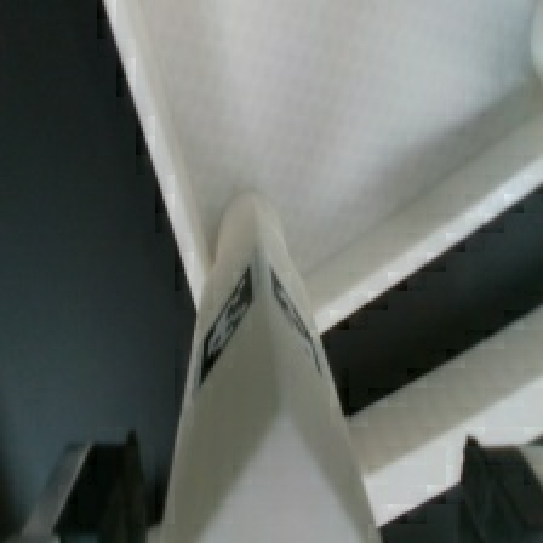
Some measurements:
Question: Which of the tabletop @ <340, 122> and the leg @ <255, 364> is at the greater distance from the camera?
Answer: the tabletop

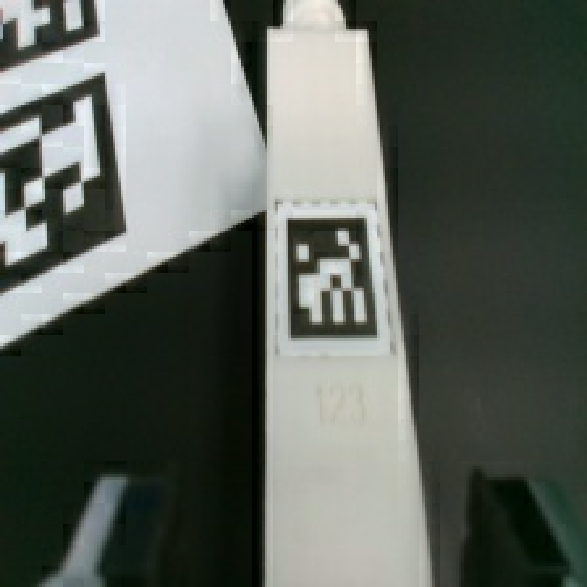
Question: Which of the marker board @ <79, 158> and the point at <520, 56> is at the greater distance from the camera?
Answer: the point at <520, 56>

